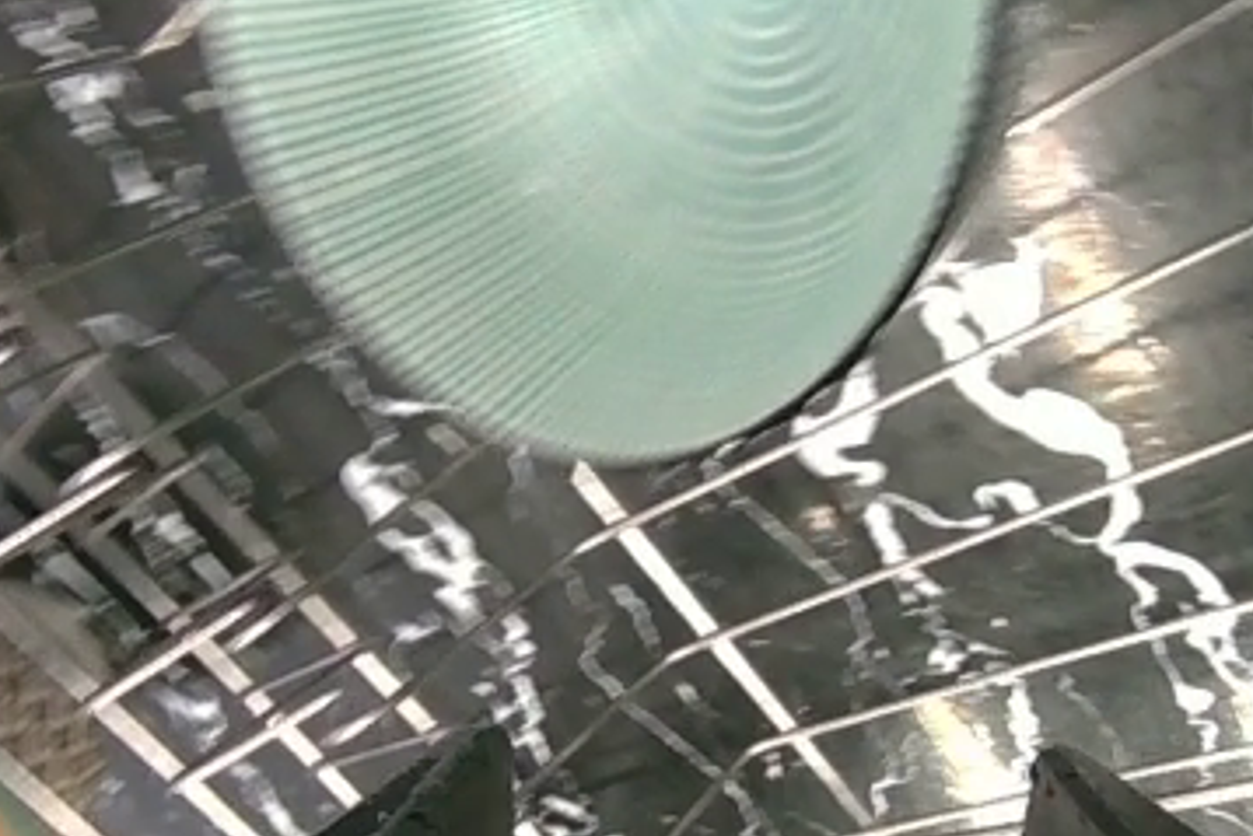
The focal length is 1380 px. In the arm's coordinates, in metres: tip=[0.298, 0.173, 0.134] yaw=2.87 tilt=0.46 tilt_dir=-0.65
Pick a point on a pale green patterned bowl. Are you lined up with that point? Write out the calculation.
Pale green patterned bowl: pixel (467, 110)
Going straight down, the gripper lands at: (1064, 278)
Gap right in the image: about -0.070 m
Gap up in the image: about 0.042 m
Image right, in the arm's axes = (cos(yaw), sin(yaw)) = (cos(2.87), sin(2.87)) = (-0.963, 0.268)
Image up, in the arm's axes = (-sin(yaw), cos(yaw)) = (-0.268, -0.963)
Move = gap right * image right + gap up * image up = -0.070 * (-0.963, 0.268) + 0.042 * (-0.268, -0.963) = (0.056, -0.059) m
Target = tip + move = (0.298, 0.173) + (0.056, -0.059) = (0.354, 0.114) m
Distance to move = sqrt(0.056^2 + (-0.059)^2) = 0.081 m
Lined up (within 0.02 m)? 0.081 >= 0.02, so no
